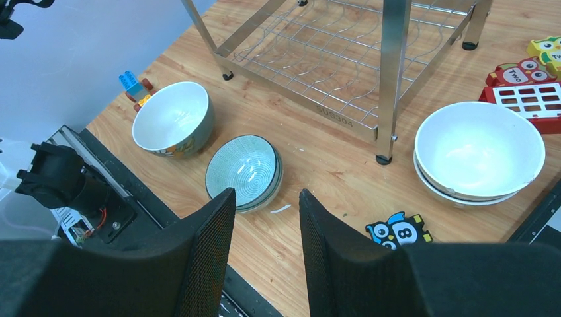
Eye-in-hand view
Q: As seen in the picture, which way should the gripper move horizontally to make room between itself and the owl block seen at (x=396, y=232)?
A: left
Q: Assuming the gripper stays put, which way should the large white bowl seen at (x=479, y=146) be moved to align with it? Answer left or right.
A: left
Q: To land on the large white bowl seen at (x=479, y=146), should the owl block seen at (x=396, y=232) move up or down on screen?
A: up
